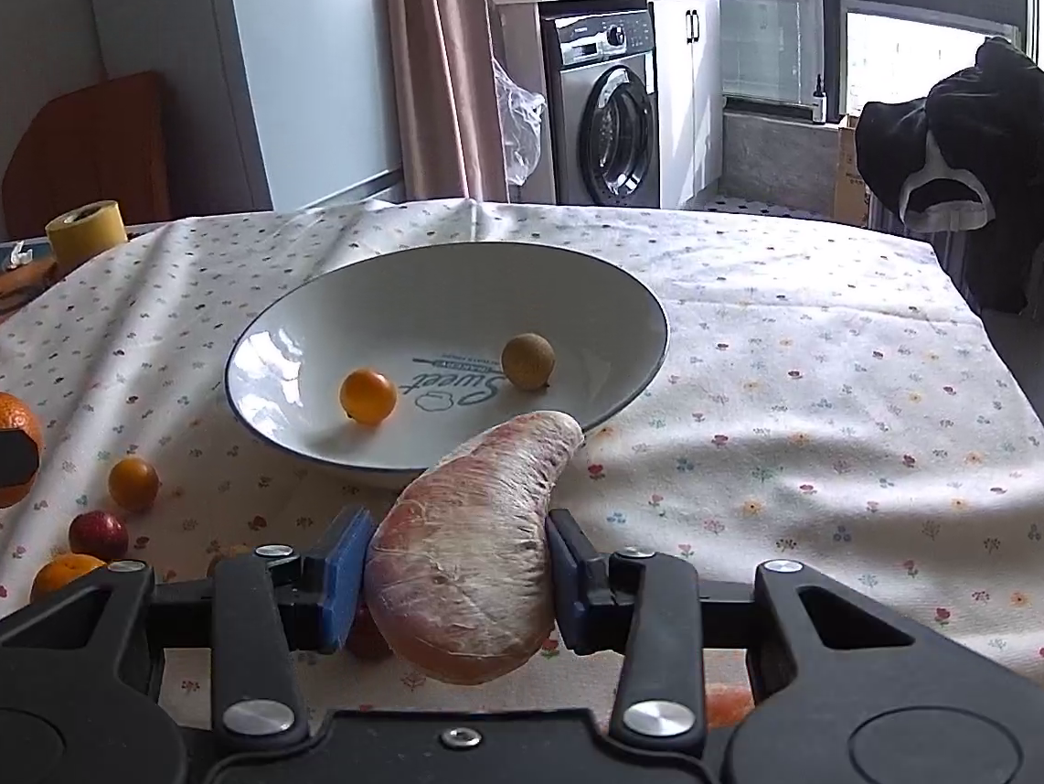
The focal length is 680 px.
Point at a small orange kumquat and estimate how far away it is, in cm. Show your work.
Pixel: (367, 395)
Edge pixels: (343, 381), (390, 414)
Apparent span = sqrt((390 - 343)^2 + (414 - 381)^2) = 57 px
Physical span ≈ 2.7 cm
Depth = focal length * physical span / apparent span = 680 * 2.7 / 57 = 32.2 cm
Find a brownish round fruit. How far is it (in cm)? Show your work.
Pixel: (527, 360)
Edge pixels: (517, 388), (538, 335)
Apparent span = sqrt((538 - 517)^2 + (388 - 335)^2) = 57 px
Physical span ≈ 2.7 cm
Depth = focal length * physical span / apparent span = 680 * 2.7 / 57 = 32.2 cm
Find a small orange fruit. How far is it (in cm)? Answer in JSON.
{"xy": [132, 482], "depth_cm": 28.1}
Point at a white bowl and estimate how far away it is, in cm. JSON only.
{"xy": [623, 304], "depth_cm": 33.8}
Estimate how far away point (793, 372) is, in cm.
32.1
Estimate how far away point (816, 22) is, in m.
2.266
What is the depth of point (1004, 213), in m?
0.836
